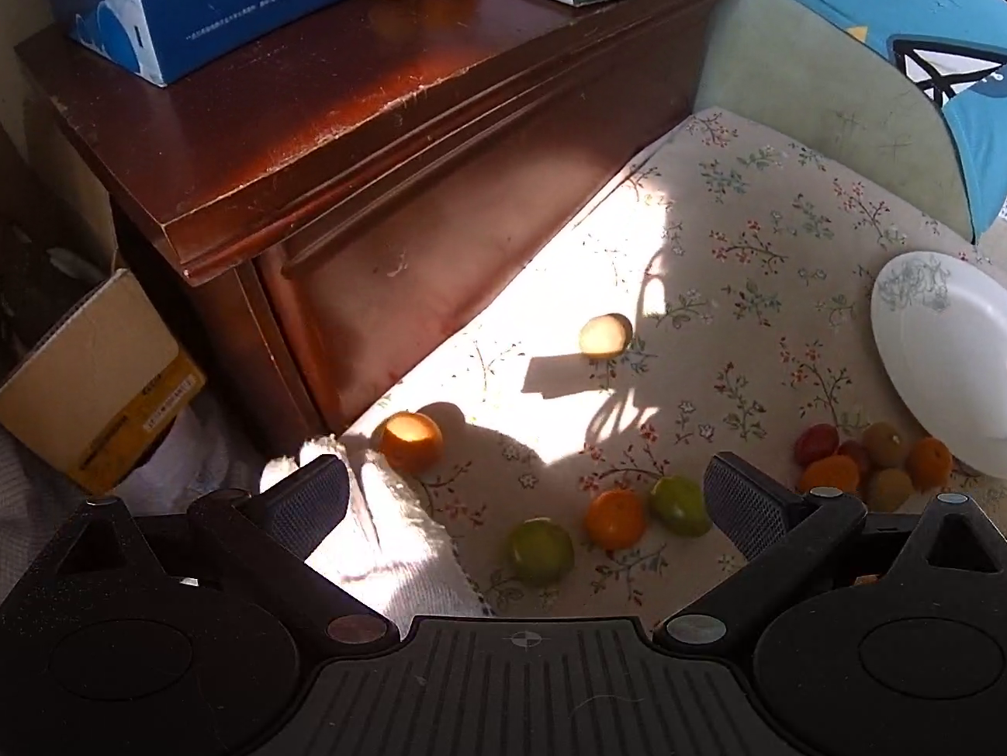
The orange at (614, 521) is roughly 2.9 cm across.
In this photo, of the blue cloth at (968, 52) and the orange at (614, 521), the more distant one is the blue cloth.
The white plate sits 35.0 cm from the camera.
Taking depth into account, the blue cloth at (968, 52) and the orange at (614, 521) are 45.5 cm apart.
